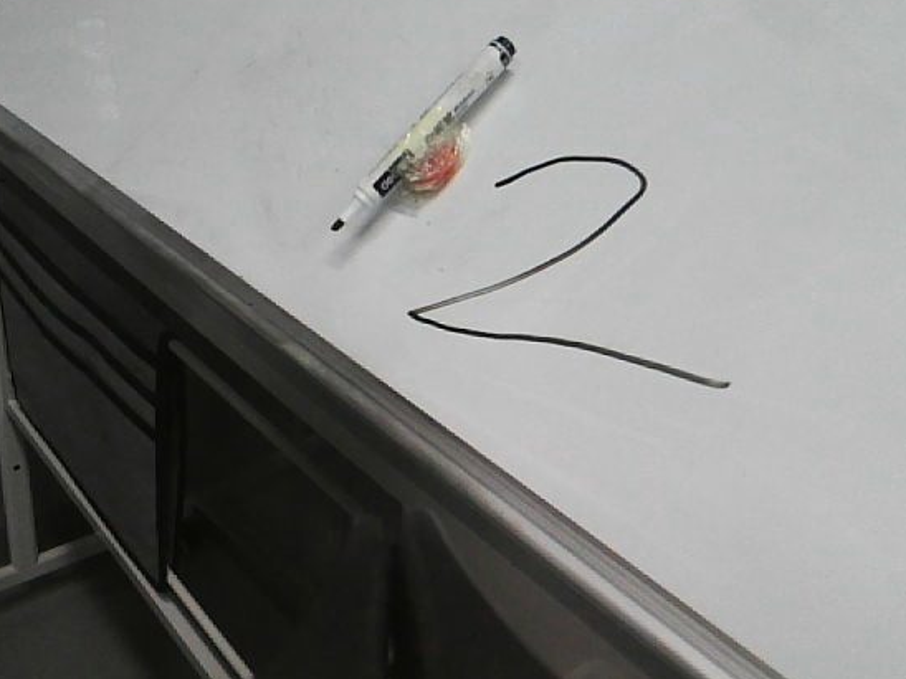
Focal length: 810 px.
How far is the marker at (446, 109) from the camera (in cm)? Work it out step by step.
True span ~ 13.8 cm
Opposite edges: (333, 230), (510, 43)
Span in pixels = sqrt((510 - 333)**2 + (230 - 43)**2) = 257 px
Distance from the camera = focal length * true span / span in pixels = 810 * 13.8 / 257 = 43.5 cm
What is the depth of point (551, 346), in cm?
36.7
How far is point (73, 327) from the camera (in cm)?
80.2
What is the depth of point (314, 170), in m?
0.493
